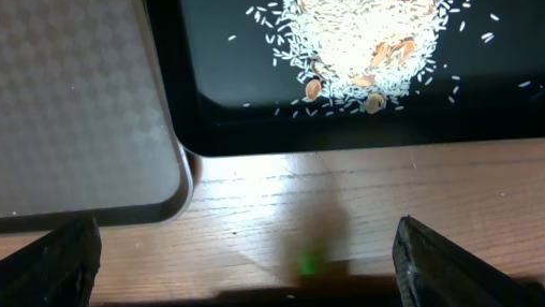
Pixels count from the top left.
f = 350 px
| gripper approach distance the black tray near (220,74) | 0.18 metres |
| left/right shift for the black tray near (220,74) | Left: 0.02 metres |
